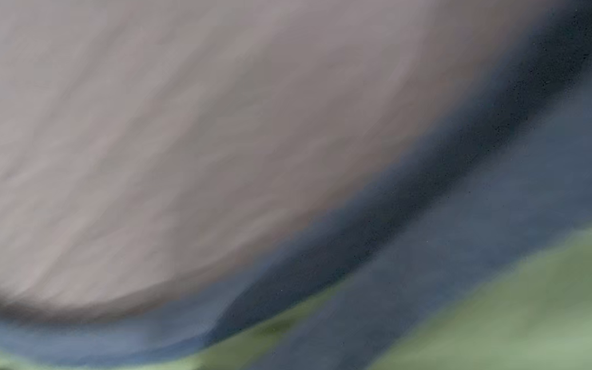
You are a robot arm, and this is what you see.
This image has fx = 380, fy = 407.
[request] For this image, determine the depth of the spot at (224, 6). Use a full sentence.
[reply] From the viewpoint of this photo, the spot at (224, 6) is 87 mm away.
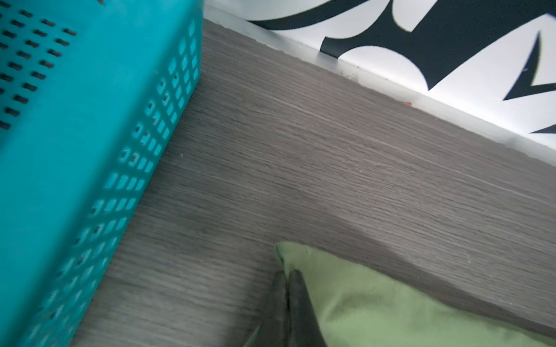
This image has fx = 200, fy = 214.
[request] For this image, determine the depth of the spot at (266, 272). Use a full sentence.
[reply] From the viewpoint of this photo, the spot at (266, 272) is 137 mm away.
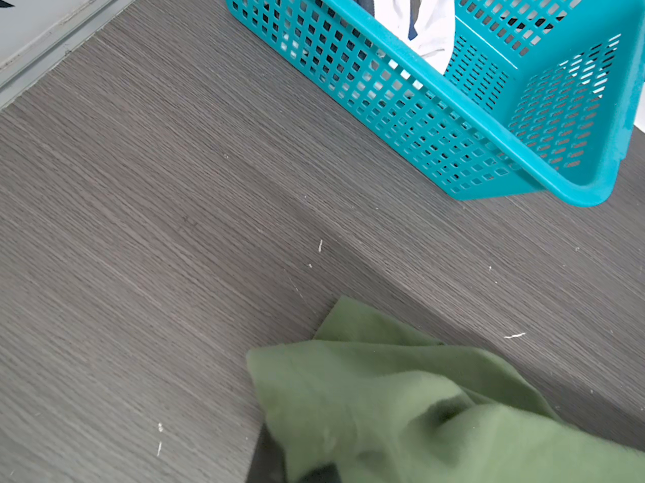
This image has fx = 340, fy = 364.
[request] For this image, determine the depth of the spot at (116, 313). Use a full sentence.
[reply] From the viewpoint of this photo, the spot at (116, 313) is 210 mm away.
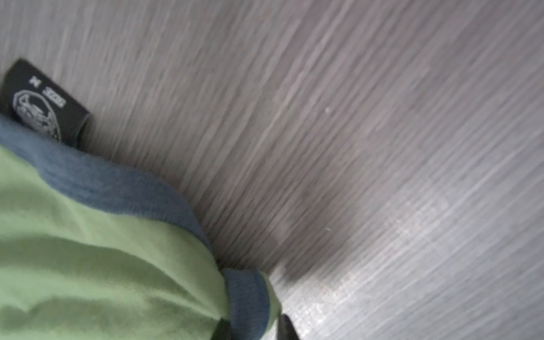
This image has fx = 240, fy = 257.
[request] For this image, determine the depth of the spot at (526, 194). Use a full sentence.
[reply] From the viewpoint of this photo, the spot at (526, 194) is 79 mm away.
